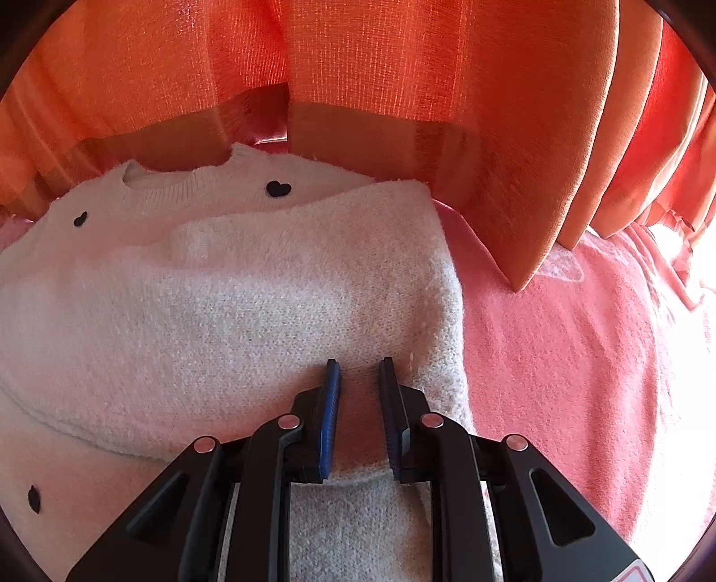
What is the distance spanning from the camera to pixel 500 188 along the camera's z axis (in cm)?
14.6

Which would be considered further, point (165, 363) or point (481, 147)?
point (481, 147)

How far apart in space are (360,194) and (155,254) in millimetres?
138

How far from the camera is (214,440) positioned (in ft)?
0.219

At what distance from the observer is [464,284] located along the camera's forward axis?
0.158 meters

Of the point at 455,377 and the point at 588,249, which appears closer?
the point at 455,377

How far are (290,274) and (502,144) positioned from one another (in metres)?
0.147

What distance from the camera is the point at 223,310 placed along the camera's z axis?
0.118 m

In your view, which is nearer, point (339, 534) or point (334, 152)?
point (339, 534)

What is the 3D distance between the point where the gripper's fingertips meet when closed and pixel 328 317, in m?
0.033

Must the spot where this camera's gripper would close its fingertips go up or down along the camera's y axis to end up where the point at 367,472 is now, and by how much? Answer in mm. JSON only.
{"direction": "down", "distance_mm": 28}

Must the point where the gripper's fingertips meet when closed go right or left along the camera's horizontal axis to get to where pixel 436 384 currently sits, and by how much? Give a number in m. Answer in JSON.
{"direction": "right", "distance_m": 0.031}

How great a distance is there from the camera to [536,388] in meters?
0.120

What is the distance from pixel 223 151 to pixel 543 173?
243mm

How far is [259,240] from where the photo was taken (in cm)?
14.6

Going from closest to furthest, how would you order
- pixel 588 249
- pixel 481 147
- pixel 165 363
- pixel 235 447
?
pixel 235 447, pixel 165 363, pixel 481 147, pixel 588 249

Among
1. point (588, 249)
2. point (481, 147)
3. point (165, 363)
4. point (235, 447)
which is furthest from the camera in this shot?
point (588, 249)

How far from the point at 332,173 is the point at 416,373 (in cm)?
15.8

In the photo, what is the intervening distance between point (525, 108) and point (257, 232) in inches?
6.79

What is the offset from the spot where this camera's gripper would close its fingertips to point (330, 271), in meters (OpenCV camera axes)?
(-0.016, -0.051, 0.010)

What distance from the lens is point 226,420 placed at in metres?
0.096

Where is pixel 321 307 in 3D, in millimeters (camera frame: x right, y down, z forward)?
(-18, 3, 127)

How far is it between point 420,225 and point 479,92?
4.05 inches

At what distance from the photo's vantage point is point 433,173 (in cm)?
18.9

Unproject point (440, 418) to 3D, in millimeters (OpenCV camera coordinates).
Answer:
(25, 37, 77)

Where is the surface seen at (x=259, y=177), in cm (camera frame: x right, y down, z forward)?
(-7.6, -9.4, 18.6)

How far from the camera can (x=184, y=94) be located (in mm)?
138
